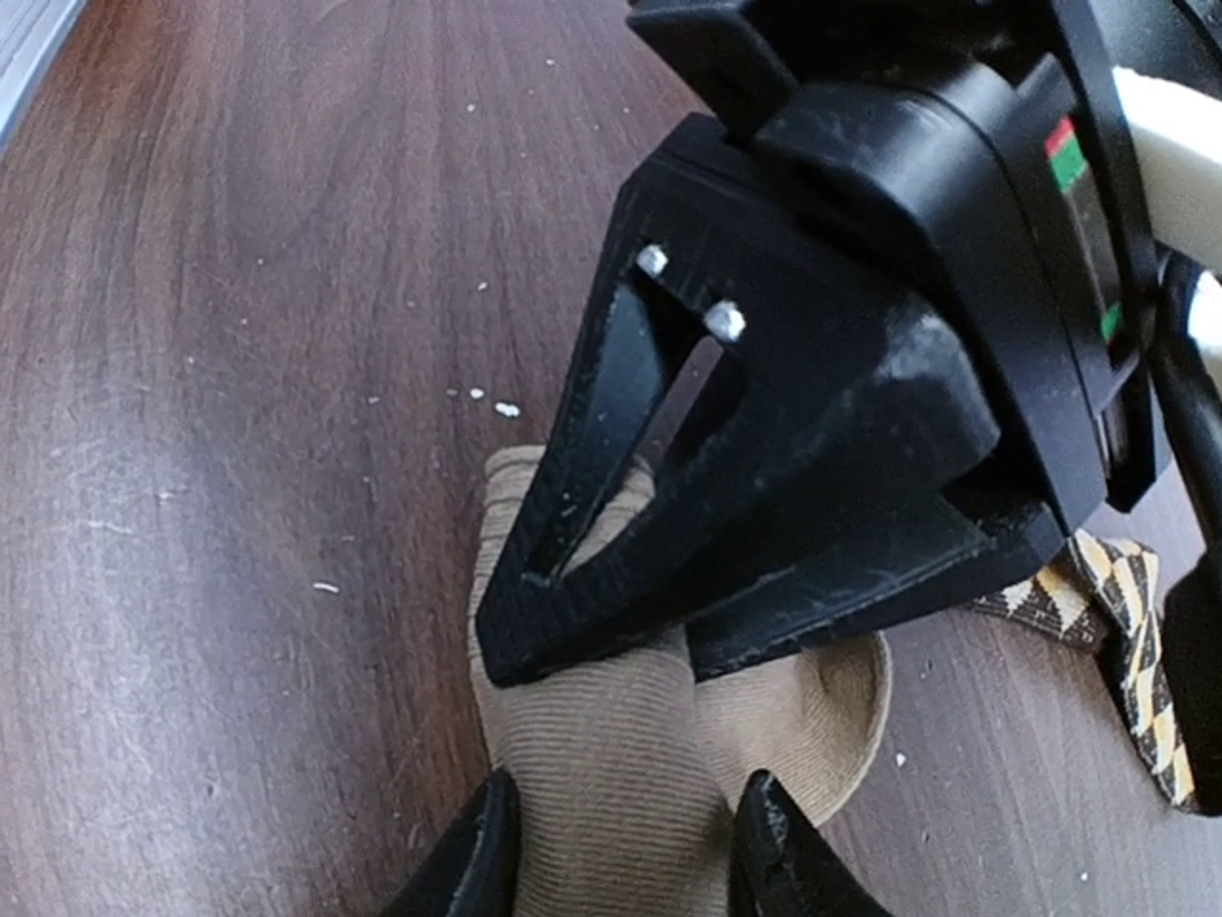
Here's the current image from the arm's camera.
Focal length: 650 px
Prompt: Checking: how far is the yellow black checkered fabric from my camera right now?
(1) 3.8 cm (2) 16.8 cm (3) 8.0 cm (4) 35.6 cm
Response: (2) 16.8 cm

